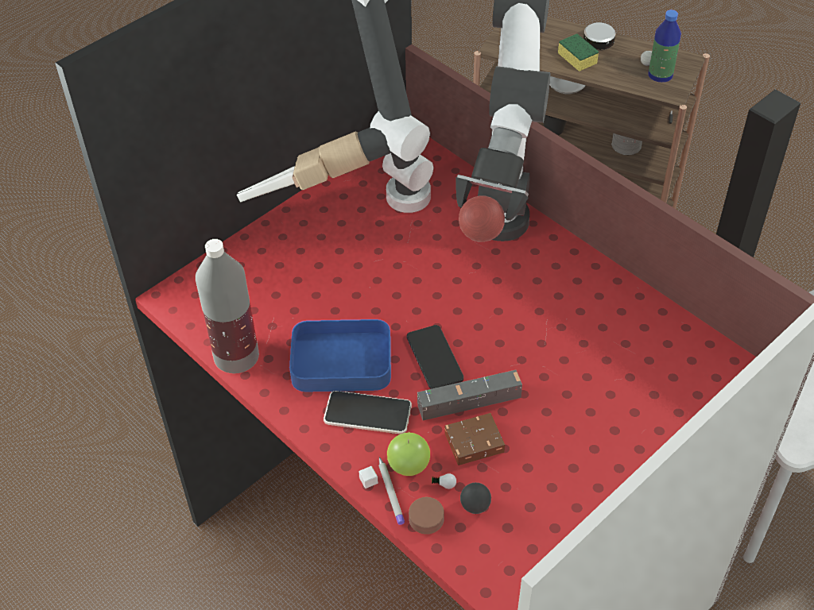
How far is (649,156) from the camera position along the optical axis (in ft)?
10.991

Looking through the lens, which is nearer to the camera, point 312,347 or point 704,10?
point 312,347

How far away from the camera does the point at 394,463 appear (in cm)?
207.9

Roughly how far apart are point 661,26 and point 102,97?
158.2 cm

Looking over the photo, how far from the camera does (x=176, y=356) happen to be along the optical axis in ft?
8.550

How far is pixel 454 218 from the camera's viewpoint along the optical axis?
99.71 inches

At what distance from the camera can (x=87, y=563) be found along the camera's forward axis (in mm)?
3017

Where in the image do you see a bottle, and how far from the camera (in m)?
[226,310], 2.130 m

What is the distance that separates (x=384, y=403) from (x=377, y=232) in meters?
0.450

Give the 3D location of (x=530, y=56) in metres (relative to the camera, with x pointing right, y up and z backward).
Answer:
(0.221, 0.443, -2.116)

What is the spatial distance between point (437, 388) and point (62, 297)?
5.911 ft

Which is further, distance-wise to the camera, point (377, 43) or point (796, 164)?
point (796, 164)

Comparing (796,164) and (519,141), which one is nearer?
(519,141)

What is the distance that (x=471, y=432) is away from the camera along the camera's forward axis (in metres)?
2.143

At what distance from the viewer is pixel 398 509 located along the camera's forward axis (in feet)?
6.754

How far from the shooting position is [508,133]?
2.079m

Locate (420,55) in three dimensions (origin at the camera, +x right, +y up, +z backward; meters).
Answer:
(0.030, 0.540, -2.560)

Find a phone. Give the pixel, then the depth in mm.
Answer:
[367,412], 2197 mm

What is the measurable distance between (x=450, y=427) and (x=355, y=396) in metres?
0.195
